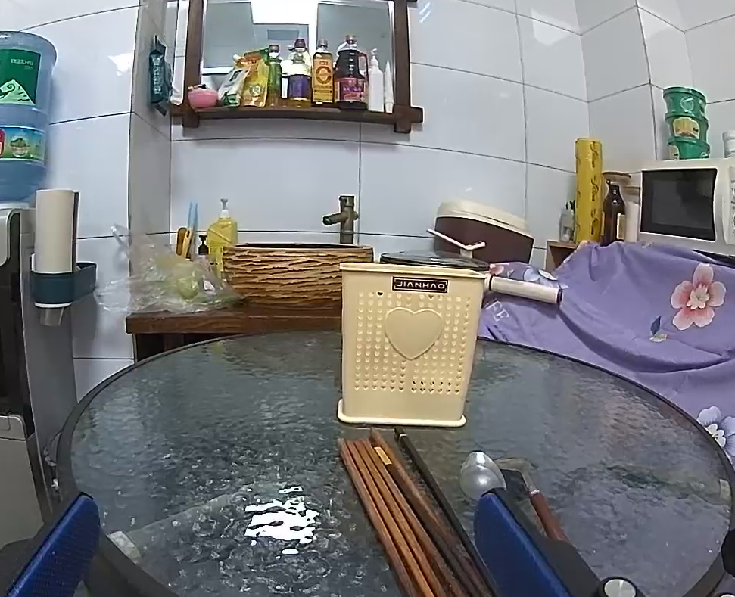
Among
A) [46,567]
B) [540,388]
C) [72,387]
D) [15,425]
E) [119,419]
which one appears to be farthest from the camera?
[72,387]

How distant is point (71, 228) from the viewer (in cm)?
75.9

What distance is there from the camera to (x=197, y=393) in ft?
1.667

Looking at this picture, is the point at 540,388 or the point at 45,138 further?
the point at 45,138

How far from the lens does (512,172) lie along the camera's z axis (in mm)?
1535

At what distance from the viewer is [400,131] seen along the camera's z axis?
4.644 feet

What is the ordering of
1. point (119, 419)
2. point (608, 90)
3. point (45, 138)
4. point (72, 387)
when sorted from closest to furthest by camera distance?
point (119, 419) → point (45, 138) → point (72, 387) → point (608, 90)

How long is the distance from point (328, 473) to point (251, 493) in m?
0.068

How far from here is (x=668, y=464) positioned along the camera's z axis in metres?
0.385

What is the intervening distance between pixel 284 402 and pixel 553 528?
1.071 ft

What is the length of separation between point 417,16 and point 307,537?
160.8cm

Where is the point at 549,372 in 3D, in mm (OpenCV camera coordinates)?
(288, 106, 686)

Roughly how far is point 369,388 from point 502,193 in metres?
1.265

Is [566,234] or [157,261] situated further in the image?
[566,234]

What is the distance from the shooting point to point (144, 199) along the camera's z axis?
3.503 feet

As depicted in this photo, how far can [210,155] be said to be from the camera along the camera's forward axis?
4.396 feet

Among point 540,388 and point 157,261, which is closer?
point 540,388

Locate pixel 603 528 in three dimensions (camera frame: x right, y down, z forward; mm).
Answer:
(185, 161, 286)

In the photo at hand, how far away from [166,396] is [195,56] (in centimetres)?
120.2

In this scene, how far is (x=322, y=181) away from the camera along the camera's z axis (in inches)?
55.86

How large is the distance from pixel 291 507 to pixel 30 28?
1273 mm

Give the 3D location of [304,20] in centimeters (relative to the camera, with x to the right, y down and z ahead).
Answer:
(-16.2, -92.0, 133.4)

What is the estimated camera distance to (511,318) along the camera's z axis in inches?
42.45
